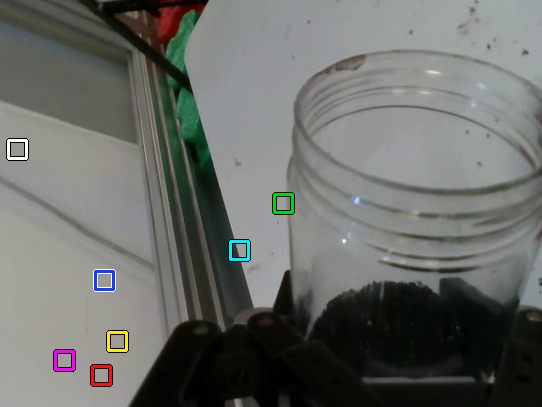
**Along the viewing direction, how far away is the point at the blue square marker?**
I'd say 0.688 meters.

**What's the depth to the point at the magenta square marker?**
Close to 0.589 meters.

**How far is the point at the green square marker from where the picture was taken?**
That's 0.486 meters.

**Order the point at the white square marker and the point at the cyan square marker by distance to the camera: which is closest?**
The point at the cyan square marker, by the look of it.

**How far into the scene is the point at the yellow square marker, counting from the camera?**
I'd estimate 0.641 meters.

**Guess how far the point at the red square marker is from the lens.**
Somewhere near 0.601 meters.

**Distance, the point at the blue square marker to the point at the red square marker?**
About 0.129 meters apart.

